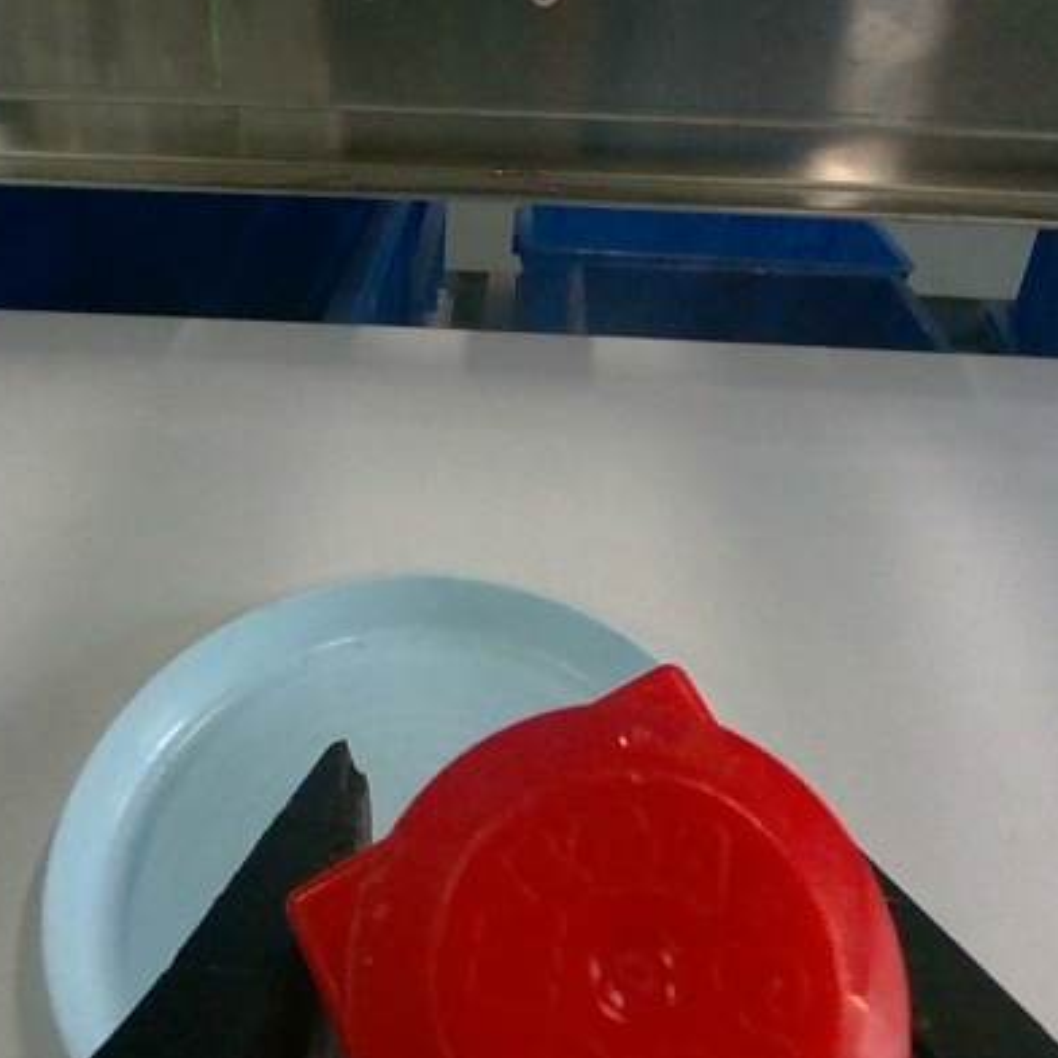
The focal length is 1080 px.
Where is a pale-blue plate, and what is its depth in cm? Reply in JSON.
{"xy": [225, 789], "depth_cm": 29.8}
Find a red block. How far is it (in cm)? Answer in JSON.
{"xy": [614, 951], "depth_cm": 6.2}
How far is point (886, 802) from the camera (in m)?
0.310
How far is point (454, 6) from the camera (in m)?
0.353
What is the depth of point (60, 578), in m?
0.366
